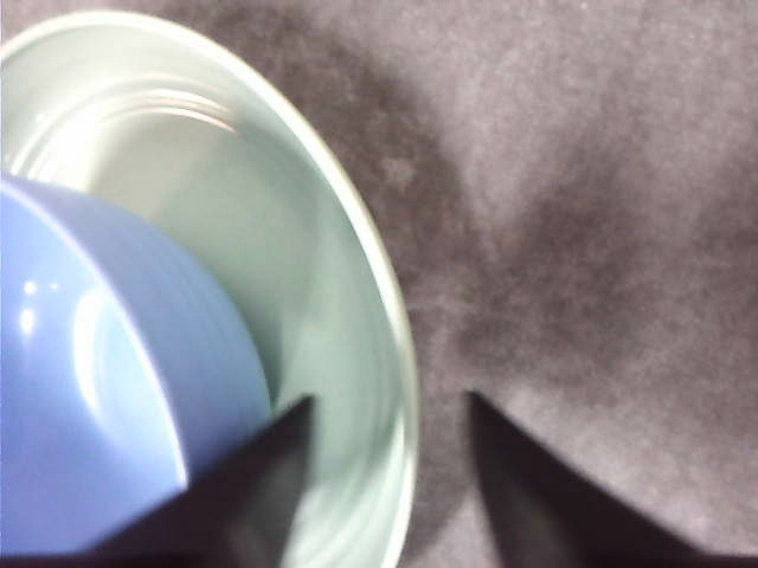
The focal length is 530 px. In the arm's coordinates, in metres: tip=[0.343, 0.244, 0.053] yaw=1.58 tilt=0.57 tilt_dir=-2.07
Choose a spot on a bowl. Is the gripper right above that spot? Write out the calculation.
Bowl: at (94, 356)
Spot straight below the gripper: (400, 405)
Gap right in the picture: about -0.088 m
Gap up in the picture: about 0.004 m
Picture right, in the arm's axes = (cos(yaw), sin(yaw)) = (cos(1.58), sin(1.58)) = (-0.009, 1.000)
Picture up, in the arm's axes = (-sin(yaw), cos(yaw)) = (-1.000, -0.009)
Move = gap right * picture right + gap up * picture up = -0.088 * (-0.009, 1.000) + 0.004 * (-1.000, -0.009) = (-0.003, -0.088) m
Goal = tip + move = (0.343, 0.244) + (-0.003, -0.088) = (0.340, 0.156) m
Distance to move = sqrt((-0.003)^2 + (-0.088)^2) = 0.088 m
Lined up (within 0.02 m)? 0.088 >= 0.02, so no
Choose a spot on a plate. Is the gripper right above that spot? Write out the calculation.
Plate: at (320, 272)
Spot straight below the gripper: (400, 405)
Gap right in the picture: about -0.022 m
Gap up in the picture: about 0.030 m
Picture right, in the arm's axes = (cos(yaw), sin(yaw)) = (cos(1.58), sin(1.58)) = (-0.009, 1.000)
Picture up, in the arm's axes = (-sin(yaw), cos(yaw)) = (-1.000, -0.009)
Move = gap right * picture right + gap up * picture up = -0.022 * (-0.009, 1.000) + 0.030 * (-1.000, -0.009) = (-0.030, -0.022) m
Goal = tip + move = (0.343, 0.244) + (-0.030, -0.022) = (0.313, 0.222) m
Distance to move = sqrt((-0.030)^2 + (-0.022)^2) = 0.037 m
Lined up (within 0.02 m)? 0.037 >= 0.02, so no
